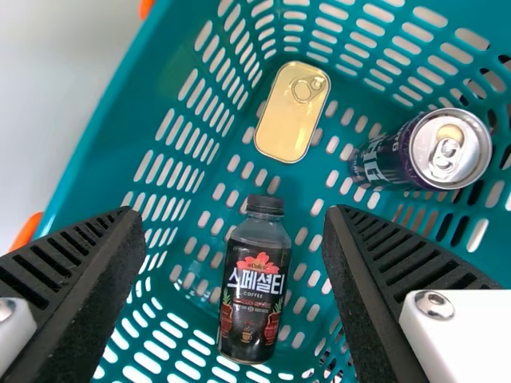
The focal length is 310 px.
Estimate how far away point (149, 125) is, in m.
0.205
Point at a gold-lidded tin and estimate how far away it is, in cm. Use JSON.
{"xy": [300, 88], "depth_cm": 31.4}
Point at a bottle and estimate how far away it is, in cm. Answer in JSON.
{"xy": [258, 255], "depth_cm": 29.3}
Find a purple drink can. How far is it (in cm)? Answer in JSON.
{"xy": [441, 151], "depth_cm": 20.8}
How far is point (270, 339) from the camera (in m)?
0.299
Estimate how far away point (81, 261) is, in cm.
8.6
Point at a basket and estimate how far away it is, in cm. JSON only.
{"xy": [165, 149], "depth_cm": 24.3}
